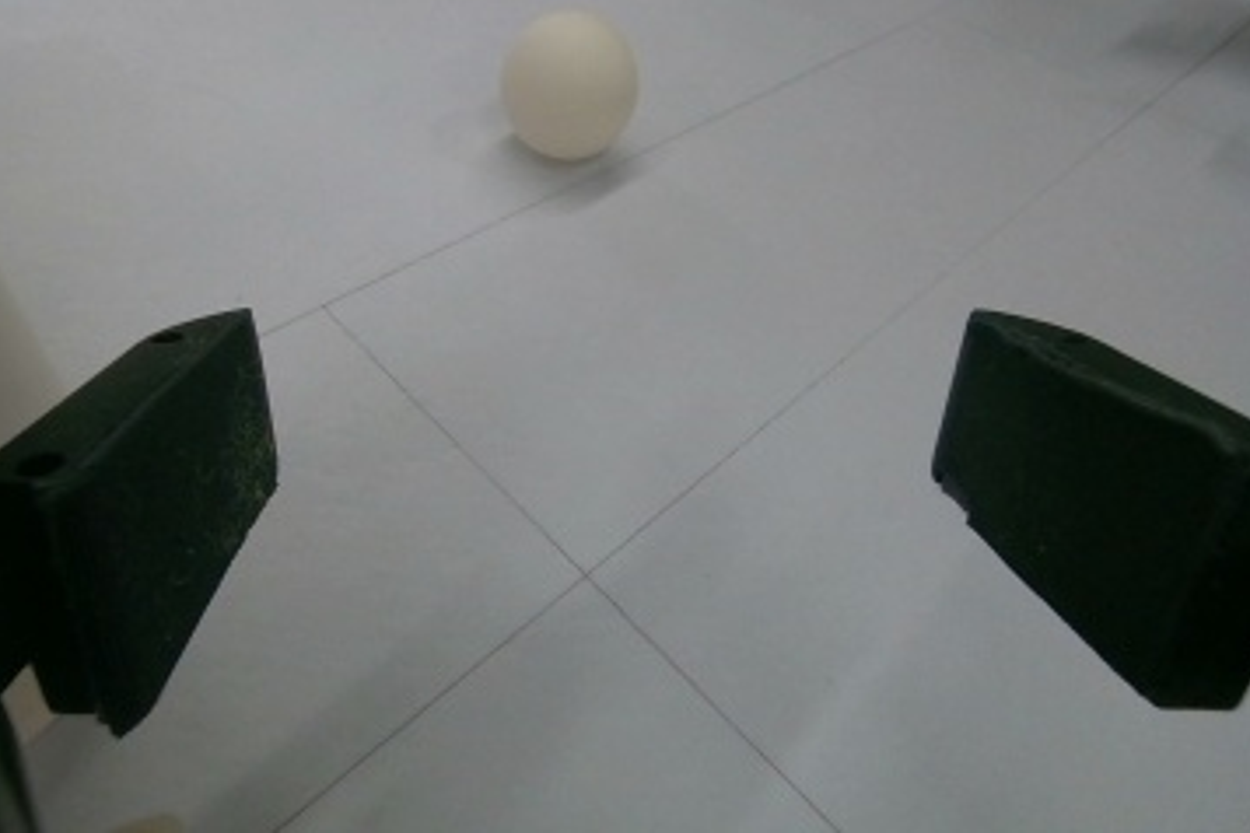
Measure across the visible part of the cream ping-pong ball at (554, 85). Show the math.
True size ≈ 3.7 cm
Edge pixels: (502, 85), (635, 85)
Size in the image = 635 − 502 = 133 px
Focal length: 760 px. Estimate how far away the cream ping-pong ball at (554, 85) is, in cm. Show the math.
Depth = focal length × true size / size in the image = 760 × 3.7 / 133 = 21.1 cm
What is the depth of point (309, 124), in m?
0.23
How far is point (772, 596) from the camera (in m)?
0.14
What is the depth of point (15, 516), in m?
0.06
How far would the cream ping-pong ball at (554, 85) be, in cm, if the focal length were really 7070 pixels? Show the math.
Depth = focal length × true size / size in the image = 7070 × 3.7 / 133 = 196.7 cm
